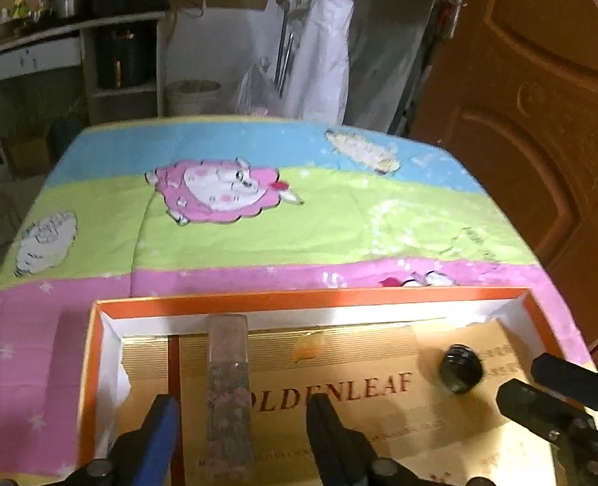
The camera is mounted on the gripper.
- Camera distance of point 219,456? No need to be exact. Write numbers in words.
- Eleven centimetres.
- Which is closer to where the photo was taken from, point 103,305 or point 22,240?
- Point 103,305.
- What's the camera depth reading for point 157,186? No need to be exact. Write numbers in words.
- Twenty-eight centimetres.
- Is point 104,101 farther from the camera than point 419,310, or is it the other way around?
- Point 104,101.
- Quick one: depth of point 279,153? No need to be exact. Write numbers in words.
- Thirty-six centimetres.
